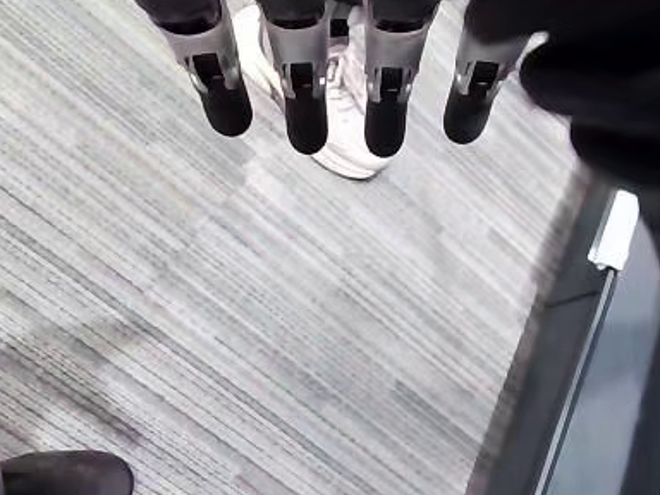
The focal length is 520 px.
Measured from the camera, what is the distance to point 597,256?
0.677 metres

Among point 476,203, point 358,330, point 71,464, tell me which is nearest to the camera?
point 71,464

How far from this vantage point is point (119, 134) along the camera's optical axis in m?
0.616

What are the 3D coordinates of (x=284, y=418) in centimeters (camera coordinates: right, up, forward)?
(-4.9, -18.9, 57.8)

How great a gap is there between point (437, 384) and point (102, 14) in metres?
0.609

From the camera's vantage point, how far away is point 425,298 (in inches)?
27.48

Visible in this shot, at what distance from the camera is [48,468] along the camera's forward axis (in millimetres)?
446

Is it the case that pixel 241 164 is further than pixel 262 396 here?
Yes

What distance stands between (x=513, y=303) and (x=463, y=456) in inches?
9.37

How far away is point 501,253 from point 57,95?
60.9cm

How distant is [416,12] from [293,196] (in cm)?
55.5

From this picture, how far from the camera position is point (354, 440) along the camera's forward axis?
597 millimetres

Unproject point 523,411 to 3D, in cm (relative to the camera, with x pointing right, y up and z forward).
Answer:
(25.3, -21.4, 66.0)

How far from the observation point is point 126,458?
51.6 cm

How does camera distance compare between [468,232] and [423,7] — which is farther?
[468,232]

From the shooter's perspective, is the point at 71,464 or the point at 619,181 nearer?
the point at 619,181

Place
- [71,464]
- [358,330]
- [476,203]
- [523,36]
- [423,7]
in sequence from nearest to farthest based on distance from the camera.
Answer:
[523,36], [423,7], [71,464], [358,330], [476,203]

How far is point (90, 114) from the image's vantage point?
0.612 meters

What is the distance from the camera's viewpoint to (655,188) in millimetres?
69

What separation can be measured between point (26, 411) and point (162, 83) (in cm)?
39.0

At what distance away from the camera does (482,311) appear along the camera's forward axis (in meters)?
0.728

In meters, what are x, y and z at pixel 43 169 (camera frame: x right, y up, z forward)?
(-0.295, 0.080, 0.575)

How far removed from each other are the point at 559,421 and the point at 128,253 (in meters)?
0.507
